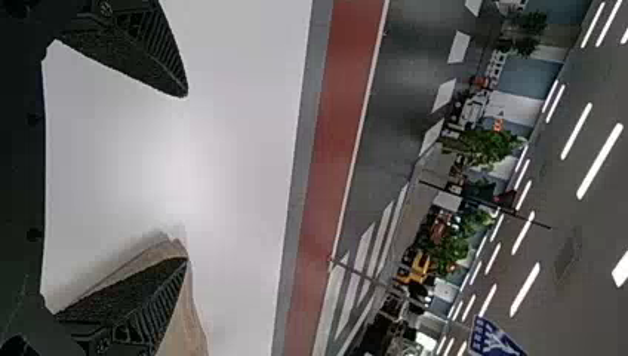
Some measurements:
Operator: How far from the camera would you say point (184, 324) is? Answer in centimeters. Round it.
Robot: It's roughly 40 centimeters from the lens.
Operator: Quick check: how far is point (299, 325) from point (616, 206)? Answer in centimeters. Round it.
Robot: About 412 centimeters, straight-line.
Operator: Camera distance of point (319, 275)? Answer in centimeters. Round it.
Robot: Around 363 centimeters.
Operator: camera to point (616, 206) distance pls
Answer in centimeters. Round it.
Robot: 391 centimeters, roughly.
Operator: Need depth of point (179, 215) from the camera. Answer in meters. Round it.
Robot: Its depth is about 0.36 meters.
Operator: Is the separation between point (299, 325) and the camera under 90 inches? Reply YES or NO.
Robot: NO
